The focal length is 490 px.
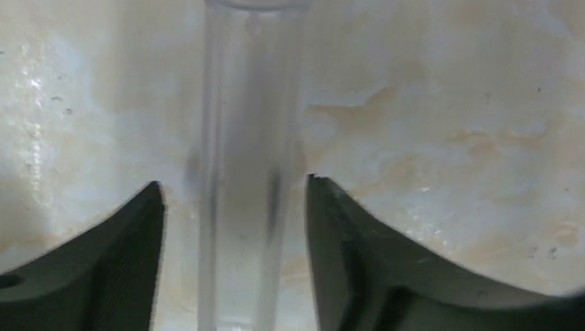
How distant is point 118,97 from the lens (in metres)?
0.156

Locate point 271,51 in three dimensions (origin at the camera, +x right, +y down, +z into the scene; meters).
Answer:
(-0.007, -0.036, 0.155)

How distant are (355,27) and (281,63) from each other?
0.085ft

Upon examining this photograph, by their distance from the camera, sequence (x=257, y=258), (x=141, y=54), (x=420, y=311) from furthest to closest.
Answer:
(x=257, y=258) → (x=141, y=54) → (x=420, y=311)

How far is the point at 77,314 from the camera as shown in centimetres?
6.5

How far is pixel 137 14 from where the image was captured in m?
0.149

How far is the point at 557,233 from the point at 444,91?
0.065 metres

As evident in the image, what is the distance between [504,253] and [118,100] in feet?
0.466

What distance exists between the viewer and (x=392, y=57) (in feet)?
0.523

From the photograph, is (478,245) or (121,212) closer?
(121,212)

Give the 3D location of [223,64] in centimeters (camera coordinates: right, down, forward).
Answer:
(-2.2, -3.3, 15.5)

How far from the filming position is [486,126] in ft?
0.552

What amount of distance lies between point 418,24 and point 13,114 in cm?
13.6

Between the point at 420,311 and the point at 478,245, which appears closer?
the point at 420,311

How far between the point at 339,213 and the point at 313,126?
47mm

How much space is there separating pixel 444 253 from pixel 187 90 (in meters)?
0.105

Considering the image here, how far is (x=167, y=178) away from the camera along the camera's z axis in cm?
16.5

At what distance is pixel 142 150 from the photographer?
0.161m

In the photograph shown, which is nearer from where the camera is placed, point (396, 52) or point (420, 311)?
point (420, 311)

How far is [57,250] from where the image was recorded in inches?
3.54

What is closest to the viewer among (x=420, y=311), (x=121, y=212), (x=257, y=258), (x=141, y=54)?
(x=420, y=311)

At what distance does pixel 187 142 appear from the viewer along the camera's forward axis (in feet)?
0.530

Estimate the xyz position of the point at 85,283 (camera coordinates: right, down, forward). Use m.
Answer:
(-0.032, 0.018, 0.074)
